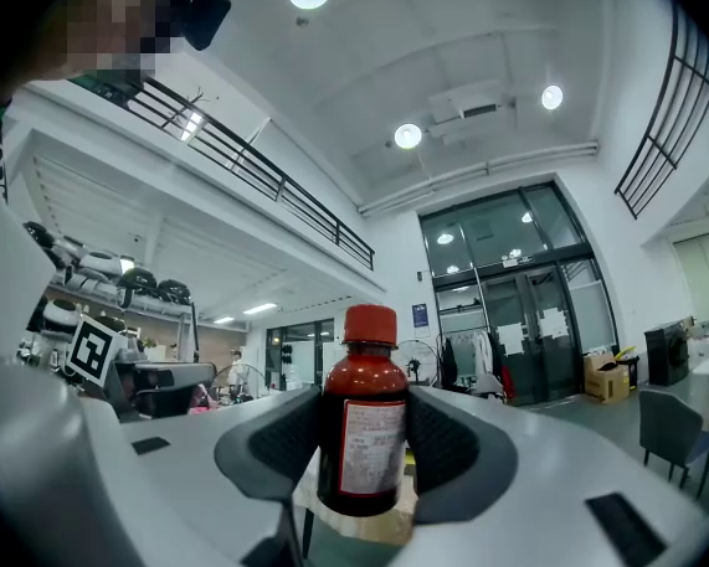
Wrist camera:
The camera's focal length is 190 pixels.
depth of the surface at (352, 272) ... 10.8 ft
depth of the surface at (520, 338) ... 9.3 ft
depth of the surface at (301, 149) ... 11.5 ft
